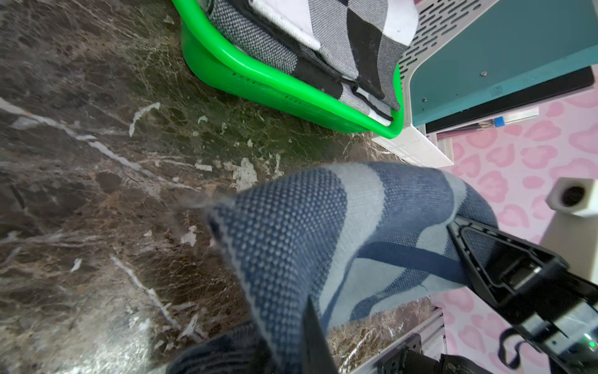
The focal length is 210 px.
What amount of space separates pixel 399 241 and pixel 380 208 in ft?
0.253

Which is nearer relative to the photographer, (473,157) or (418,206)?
(418,206)

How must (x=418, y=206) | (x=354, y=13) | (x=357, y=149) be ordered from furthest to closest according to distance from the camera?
1. (x=357, y=149)
2. (x=354, y=13)
3. (x=418, y=206)

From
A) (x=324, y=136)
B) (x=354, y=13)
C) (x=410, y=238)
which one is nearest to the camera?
(x=410, y=238)

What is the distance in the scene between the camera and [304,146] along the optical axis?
341 mm

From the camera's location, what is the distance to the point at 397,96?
1.187 ft

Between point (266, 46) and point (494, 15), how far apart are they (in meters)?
0.421

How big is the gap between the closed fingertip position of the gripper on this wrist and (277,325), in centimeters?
3.3

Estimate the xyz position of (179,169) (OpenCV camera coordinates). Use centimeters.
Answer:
(-11.6, -1.6, 21.3)

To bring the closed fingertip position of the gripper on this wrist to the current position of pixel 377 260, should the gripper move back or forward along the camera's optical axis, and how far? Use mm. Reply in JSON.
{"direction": "forward", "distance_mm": 82}

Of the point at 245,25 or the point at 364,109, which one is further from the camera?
the point at 364,109

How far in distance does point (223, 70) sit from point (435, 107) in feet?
1.241

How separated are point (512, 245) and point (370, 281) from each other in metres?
0.137

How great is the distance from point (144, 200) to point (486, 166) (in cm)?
86.1

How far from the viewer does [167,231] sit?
0.198 metres

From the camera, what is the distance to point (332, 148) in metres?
0.392

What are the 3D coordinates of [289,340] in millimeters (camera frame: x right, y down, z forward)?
(-1, 45, 64)

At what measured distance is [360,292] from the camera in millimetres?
180

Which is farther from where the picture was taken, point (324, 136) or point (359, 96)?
point (324, 136)

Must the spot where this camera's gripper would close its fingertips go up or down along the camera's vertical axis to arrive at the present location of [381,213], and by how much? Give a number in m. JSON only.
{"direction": "up", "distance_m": 0.036}

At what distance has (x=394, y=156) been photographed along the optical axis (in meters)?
0.558

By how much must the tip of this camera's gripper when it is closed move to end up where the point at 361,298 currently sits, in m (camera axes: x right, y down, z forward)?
(0.059, 0.041, 0.086)

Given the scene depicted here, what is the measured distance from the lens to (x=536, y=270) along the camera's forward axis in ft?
0.576

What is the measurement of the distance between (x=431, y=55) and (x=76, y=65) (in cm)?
52.3

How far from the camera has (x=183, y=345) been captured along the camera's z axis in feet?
0.638

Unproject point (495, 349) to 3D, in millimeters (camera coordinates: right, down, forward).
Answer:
(574, 432, 590)

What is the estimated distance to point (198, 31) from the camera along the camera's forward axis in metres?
0.142
